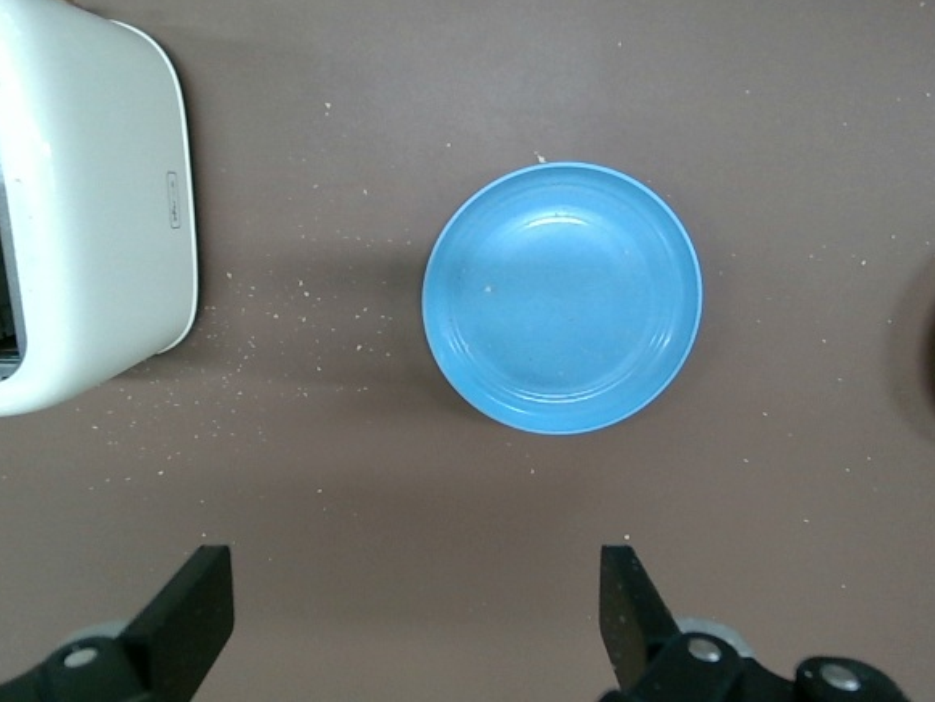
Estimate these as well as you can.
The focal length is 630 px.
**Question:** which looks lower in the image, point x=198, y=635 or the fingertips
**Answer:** point x=198, y=635

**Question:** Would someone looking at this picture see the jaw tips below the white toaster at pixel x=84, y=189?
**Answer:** yes

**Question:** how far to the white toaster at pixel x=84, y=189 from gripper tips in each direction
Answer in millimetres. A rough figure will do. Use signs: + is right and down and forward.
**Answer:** [-180, -117, 161]

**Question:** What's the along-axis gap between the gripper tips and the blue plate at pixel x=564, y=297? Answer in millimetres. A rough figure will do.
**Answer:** 304

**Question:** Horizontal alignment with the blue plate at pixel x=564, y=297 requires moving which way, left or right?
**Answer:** right

